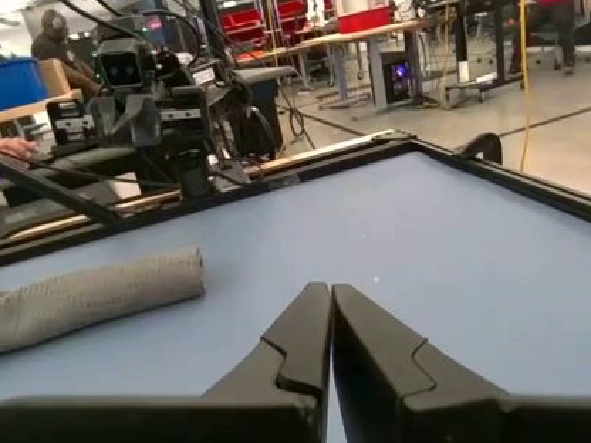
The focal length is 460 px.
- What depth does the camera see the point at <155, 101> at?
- ~55.3 cm
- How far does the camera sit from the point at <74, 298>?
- ~42.0 cm
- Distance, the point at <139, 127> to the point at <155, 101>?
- ~4.5 cm
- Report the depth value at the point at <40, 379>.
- ~38.7 cm
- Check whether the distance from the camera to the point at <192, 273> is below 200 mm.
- no
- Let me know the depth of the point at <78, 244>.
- ~67.9 cm
